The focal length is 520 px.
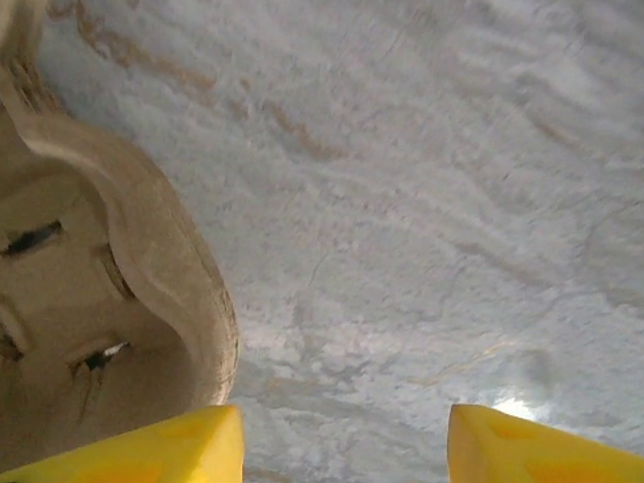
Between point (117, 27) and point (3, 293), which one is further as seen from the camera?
point (117, 27)

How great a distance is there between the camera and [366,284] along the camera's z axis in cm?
21.0

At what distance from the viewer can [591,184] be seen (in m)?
0.212

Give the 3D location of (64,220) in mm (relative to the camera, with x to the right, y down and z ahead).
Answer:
(-72, -6, 147)

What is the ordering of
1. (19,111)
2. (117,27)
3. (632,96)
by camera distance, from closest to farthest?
(19,111)
(117,27)
(632,96)

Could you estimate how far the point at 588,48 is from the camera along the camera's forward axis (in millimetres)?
201

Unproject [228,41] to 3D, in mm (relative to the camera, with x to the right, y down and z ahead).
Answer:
(-33, -71, 187)

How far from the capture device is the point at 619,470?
6.5cm

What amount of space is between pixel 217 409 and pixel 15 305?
0.314ft

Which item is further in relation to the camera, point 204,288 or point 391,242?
point 391,242

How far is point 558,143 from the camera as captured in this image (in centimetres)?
20.7

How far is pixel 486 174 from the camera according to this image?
20.7 centimetres

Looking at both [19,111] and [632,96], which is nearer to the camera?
[19,111]

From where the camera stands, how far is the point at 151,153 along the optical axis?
191 mm

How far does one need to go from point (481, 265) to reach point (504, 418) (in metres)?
0.138

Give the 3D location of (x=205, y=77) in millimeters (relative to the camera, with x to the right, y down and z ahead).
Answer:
(-42, -59, 188)

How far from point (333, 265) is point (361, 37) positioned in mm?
86

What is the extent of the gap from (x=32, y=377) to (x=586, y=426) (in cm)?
22.5

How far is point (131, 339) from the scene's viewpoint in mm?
154

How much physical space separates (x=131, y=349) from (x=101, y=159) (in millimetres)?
57

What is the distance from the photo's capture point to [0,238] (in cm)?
14.4

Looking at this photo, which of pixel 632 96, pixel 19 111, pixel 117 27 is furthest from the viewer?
pixel 632 96

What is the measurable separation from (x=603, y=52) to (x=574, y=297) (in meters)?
0.101
